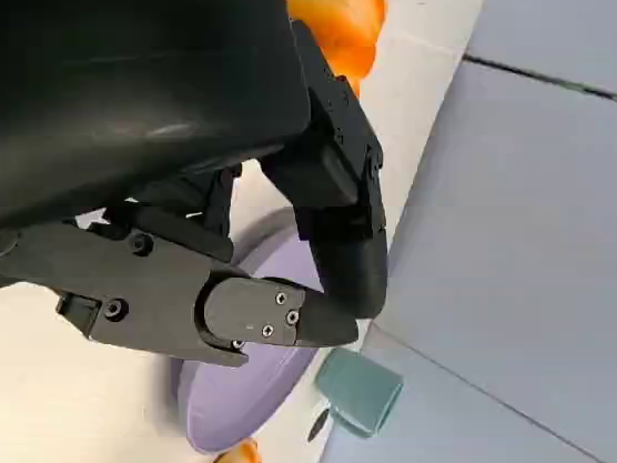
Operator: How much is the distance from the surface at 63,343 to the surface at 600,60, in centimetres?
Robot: Approx. 53.2 cm.
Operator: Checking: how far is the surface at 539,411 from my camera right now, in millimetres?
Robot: Approx. 526 mm.
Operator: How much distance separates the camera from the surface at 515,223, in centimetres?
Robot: Approx. 51.3 cm.
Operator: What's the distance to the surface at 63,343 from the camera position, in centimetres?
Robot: Approx. 20.7 cm.
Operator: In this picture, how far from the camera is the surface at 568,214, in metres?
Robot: Approx. 0.478 m.
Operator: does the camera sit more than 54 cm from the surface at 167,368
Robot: No.
